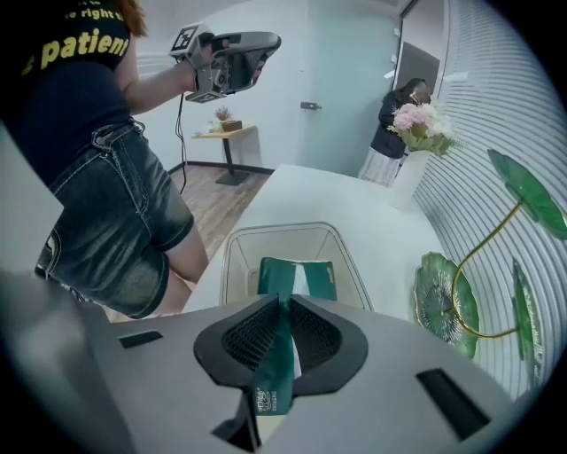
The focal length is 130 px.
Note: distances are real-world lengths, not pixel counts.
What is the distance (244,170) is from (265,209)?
6.396 ft

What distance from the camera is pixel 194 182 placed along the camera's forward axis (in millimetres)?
1818

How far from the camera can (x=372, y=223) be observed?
1.002 feet

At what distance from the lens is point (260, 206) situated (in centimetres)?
32.8

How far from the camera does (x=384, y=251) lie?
25.2 cm

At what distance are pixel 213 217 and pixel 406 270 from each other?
156.7cm

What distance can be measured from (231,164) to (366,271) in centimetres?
201.7

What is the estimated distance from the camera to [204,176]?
1927mm

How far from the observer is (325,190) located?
386mm

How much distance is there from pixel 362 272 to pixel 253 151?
6.323 feet

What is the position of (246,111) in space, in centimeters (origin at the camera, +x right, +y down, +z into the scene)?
(-46.4, -142.1, 131.2)

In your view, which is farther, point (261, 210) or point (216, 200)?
point (216, 200)

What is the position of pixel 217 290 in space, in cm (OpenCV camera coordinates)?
(-10.8, 10.2, 19.0)

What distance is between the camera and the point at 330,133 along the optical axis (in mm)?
1257

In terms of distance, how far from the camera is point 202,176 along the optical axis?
6.346ft

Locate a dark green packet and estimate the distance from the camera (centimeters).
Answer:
(298, 277), 12.9 centimeters

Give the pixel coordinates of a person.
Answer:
(397, 105)

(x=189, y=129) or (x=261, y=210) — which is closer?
(x=261, y=210)

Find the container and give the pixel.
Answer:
(246,266)
